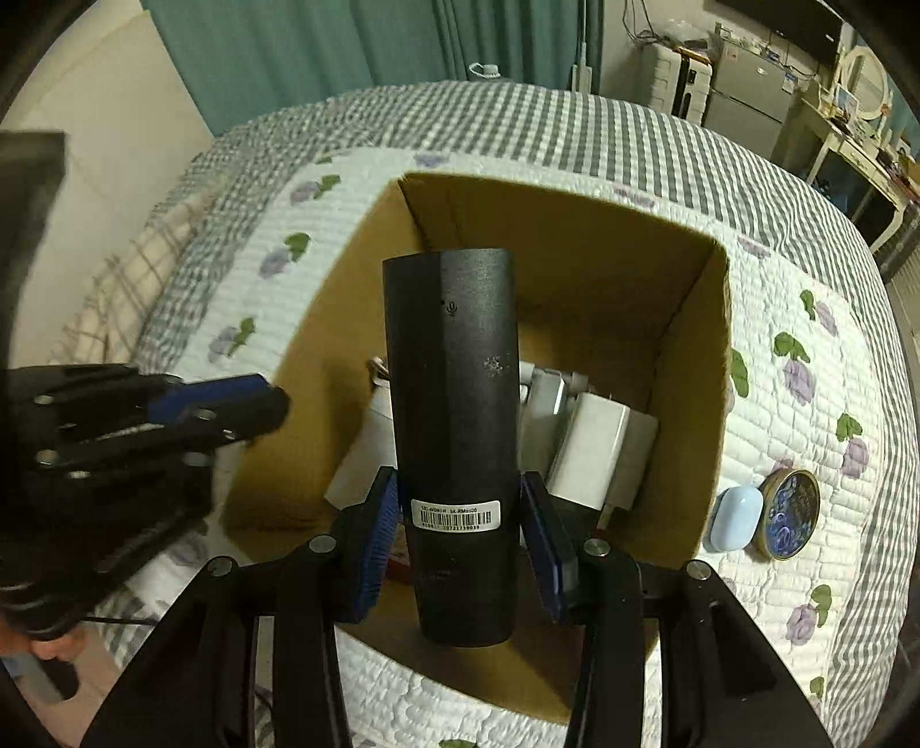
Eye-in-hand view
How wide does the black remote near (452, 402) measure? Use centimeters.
about 3.7 centimeters
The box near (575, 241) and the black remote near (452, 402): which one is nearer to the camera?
the black remote
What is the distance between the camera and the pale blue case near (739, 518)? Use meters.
about 0.174 meters
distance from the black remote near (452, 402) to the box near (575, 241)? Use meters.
about 0.134 meters
